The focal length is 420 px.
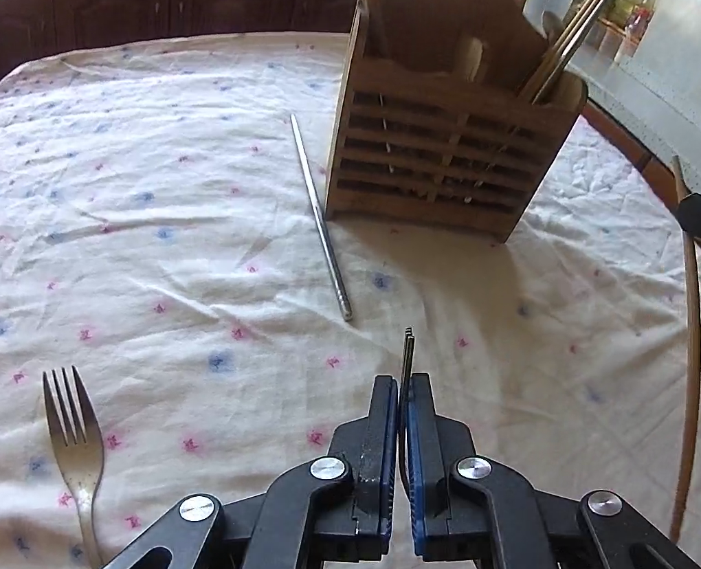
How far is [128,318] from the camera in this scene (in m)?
0.209

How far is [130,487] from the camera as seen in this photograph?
0.508 feet

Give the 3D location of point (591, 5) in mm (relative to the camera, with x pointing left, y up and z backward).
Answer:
(-161, 195, -211)

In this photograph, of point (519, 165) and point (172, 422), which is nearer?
point (172, 422)

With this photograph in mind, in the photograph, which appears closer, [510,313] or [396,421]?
[396,421]

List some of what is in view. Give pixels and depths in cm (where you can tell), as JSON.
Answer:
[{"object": "wooden slatted utensil holder", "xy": [451, 150], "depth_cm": 25.0}, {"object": "metal chopstick", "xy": [319, 219], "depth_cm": 28.2}, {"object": "metal fork", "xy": [409, 353]}]

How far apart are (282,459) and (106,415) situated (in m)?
0.088

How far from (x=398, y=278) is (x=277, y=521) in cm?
20.8

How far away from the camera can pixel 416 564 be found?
156 mm

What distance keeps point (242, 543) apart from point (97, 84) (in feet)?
1.565

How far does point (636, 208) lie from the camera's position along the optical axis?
0.398 m

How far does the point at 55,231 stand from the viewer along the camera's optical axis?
0.234 metres

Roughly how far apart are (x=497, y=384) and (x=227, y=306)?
15.7cm

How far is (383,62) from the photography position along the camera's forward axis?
20.6 cm

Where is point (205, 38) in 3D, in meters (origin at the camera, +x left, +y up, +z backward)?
(0.182, 0.294, -0.430)

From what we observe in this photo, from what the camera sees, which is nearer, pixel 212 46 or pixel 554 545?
pixel 554 545

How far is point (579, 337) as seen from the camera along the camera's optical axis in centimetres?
26.0

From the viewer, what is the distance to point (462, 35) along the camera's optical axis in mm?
239
